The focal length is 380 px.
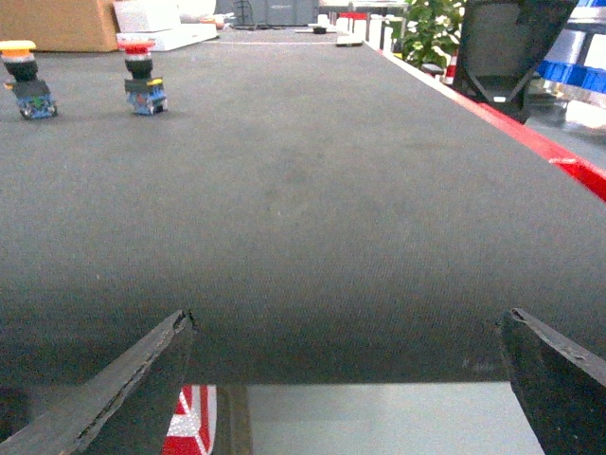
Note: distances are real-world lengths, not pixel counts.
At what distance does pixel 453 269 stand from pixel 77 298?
197 millimetres

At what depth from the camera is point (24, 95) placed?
41.8cm

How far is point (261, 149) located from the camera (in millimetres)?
353

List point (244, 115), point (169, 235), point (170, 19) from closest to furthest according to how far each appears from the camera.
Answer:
point (169, 235)
point (244, 115)
point (170, 19)

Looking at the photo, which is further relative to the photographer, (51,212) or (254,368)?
(51,212)

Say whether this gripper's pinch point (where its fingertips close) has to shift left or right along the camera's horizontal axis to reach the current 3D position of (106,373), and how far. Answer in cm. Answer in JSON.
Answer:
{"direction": "left", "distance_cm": 4.9}

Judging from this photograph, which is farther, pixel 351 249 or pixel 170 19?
pixel 170 19

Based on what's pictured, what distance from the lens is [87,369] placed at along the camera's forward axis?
0.197 metres

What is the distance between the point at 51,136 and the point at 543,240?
44.0 cm

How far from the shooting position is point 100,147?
35.3cm

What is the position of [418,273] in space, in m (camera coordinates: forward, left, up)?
(0.207, -0.059, -0.020)

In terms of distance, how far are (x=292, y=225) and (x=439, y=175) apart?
14.0 cm

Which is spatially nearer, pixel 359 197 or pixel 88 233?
pixel 88 233

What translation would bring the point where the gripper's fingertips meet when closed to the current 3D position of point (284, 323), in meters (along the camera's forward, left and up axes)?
(0.095, 0.022, -0.022)

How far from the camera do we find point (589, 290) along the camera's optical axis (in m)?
0.208

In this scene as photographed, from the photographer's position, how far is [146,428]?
0.078m

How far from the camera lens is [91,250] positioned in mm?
215

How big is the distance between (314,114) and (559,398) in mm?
438

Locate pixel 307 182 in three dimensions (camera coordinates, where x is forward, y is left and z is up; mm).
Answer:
(289, 2, 41)

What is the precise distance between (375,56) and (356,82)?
1.302ft

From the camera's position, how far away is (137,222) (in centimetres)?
23.9

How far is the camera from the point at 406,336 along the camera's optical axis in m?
0.200

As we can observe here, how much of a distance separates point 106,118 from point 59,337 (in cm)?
32.6

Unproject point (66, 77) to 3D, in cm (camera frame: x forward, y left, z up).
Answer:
(68.9, 44.3, 28.9)

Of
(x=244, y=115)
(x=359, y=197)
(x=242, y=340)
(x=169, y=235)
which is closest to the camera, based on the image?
(x=242, y=340)

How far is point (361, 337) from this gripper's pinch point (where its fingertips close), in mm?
103

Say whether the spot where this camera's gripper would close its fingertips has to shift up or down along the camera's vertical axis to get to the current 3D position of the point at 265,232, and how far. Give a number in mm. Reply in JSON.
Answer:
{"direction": "up", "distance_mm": 25}
